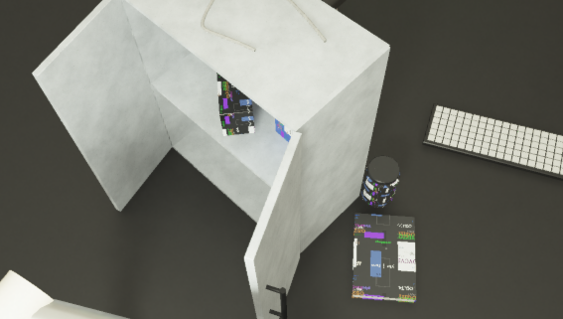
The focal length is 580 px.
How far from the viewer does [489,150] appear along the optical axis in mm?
1508

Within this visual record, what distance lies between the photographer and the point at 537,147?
150.5 cm

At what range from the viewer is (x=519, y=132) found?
1529 mm

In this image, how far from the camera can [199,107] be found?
1.275m

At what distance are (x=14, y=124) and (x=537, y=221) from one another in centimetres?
139.6

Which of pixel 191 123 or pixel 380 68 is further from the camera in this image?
pixel 191 123

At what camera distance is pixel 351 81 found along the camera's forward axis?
966 mm

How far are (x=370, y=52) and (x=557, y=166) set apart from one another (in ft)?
2.440

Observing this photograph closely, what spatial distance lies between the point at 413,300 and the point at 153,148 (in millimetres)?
727

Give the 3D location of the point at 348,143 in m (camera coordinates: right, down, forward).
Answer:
(0.129, -0.031, 1.146)

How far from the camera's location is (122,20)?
3.717 feet

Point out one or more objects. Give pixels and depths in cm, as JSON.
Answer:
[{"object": "book", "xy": [384, 257], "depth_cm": 135.6}, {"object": "keyboard", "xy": [517, 146], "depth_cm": 150.8}, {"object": "jar", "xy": [380, 181], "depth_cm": 133.8}]

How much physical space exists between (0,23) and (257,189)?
3.348ft

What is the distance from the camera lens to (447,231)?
4.631ft

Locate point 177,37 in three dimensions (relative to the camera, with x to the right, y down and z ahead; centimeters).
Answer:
(-18.4, -21.4, 102.5)

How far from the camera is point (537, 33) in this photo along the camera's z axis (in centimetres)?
171.9

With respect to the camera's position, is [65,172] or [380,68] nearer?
[380,68]
